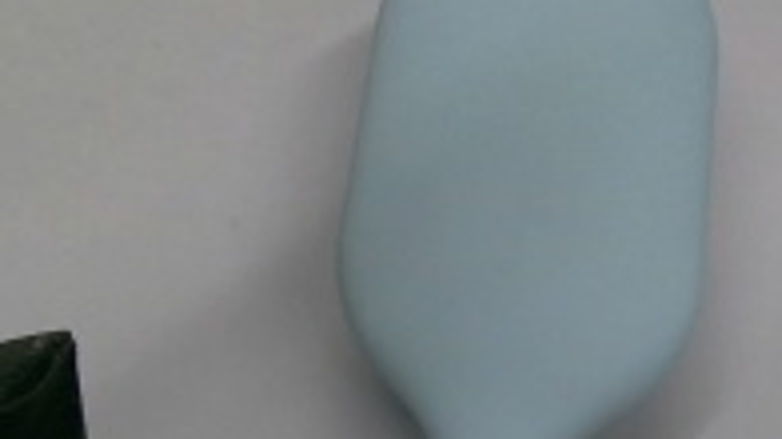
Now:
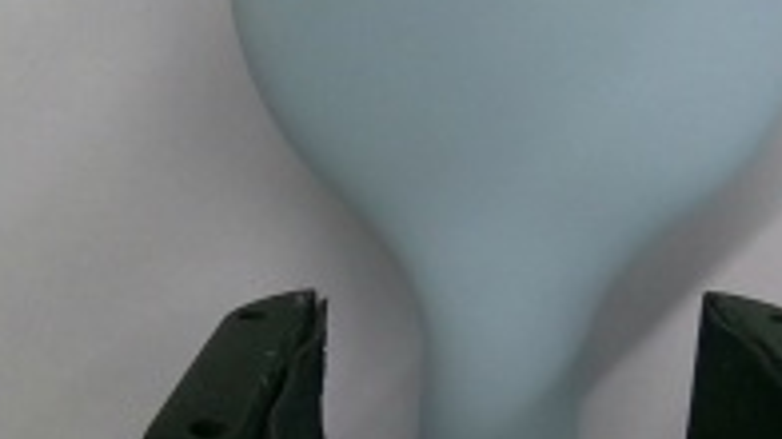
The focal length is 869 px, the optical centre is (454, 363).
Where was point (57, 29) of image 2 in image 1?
[195, 285]
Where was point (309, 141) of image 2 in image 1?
[375, 348]
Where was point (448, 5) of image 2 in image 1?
[472, 276]
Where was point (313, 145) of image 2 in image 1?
[377, 351]
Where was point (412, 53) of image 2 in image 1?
[447, 301]
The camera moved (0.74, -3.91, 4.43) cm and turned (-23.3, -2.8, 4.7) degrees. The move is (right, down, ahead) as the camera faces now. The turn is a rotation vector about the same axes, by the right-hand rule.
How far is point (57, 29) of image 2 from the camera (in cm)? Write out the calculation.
Match in image 1: (195, 285)
Lens distortion: small
Without the rotation = (195, 285) rotated by (23.3, 2.8, -4.7) degrees = (190, -79)
Shift in x = 190 − 57 = 133 px
Pixels from centre = 190 − 454 = -264 px
Depth = (focal length × move right − pixels from centre × move ahead) / shift = (869 × 0.74 − (-264) × 4.43) / 133 = (643.06 − (-1169.52)) / 133 = 1812.58 / 133 = 13.6 cm
